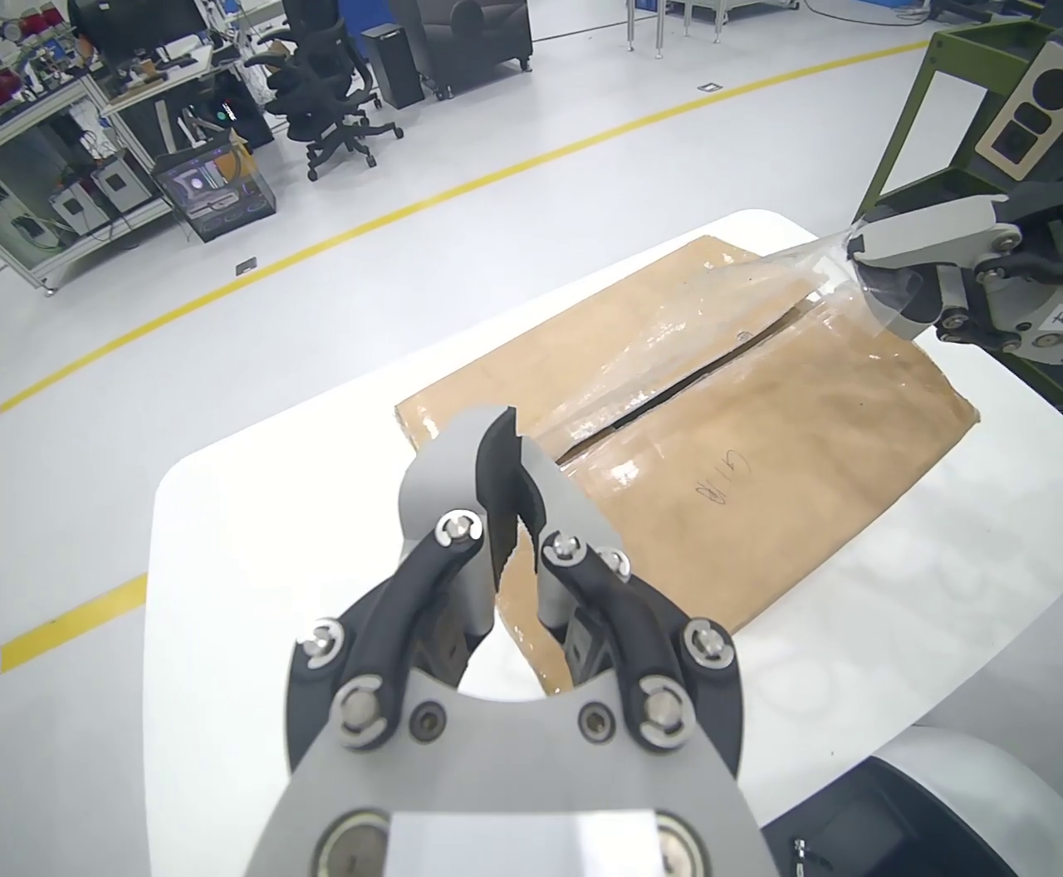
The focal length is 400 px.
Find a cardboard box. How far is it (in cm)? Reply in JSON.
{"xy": [740, 421], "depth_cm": 24.5}
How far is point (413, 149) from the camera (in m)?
2.434
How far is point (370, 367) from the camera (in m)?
1.458
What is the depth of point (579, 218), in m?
1.768
